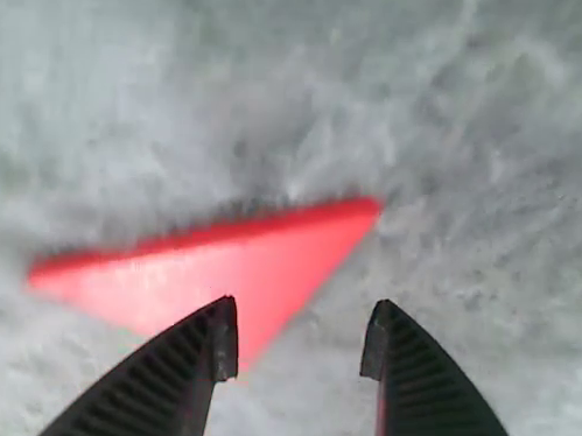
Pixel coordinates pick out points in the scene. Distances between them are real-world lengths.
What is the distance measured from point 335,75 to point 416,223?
4.9 cm

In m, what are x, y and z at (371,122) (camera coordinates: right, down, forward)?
(0.019, -0.022, 0.124)

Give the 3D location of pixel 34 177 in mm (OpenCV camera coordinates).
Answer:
(-63, -10, 128)

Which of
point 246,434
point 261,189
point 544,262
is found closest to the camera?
point 261,189

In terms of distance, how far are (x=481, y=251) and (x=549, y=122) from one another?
1.57 inches

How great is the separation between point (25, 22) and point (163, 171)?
43mm

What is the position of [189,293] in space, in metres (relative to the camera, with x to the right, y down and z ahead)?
(-0.030, 0.022, 0.154)

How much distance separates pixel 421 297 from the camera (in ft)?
0.528

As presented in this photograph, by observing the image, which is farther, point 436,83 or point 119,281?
point 119,281

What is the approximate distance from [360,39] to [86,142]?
6.7 centimetres

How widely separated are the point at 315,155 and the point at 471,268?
6.0cm

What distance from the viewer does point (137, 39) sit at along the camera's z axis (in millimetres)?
109

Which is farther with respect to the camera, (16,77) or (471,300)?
(471,300)

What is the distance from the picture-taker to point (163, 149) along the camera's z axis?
0.126m

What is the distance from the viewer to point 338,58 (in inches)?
4.46

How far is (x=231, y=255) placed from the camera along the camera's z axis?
0.143 meters

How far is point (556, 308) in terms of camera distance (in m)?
0.166

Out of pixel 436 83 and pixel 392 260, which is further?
pixel 392 260

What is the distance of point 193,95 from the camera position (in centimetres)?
11.7

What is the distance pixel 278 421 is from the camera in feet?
0.657

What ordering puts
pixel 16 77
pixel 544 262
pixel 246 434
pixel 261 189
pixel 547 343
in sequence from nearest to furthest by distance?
pixel 16 77, pixel 261 189, pixel 544 262, pixel 547 343, pixel 246 434

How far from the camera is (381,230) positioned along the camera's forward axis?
0.144 meters
